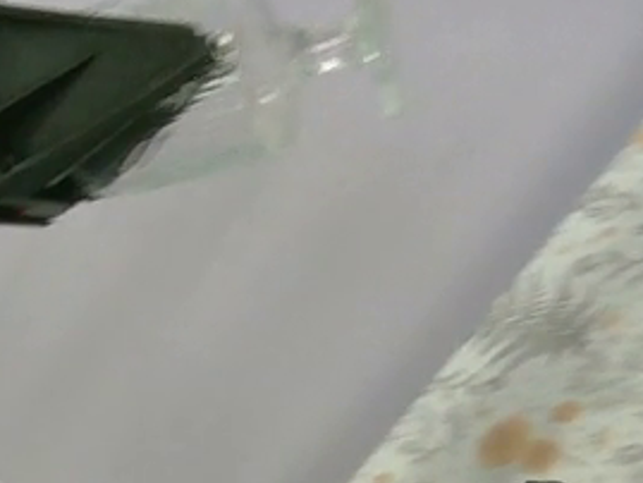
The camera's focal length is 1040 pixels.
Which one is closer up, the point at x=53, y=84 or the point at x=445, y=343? point at x=53, y=84
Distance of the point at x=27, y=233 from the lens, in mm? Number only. 767
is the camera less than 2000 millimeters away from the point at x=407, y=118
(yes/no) yes
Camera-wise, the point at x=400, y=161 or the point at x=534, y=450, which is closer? point at x=534, y=450
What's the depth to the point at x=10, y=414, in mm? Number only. 786
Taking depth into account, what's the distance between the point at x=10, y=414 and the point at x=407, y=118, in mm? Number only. 403
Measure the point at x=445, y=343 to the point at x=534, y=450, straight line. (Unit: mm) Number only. 187
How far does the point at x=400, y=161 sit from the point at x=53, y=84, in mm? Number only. 563
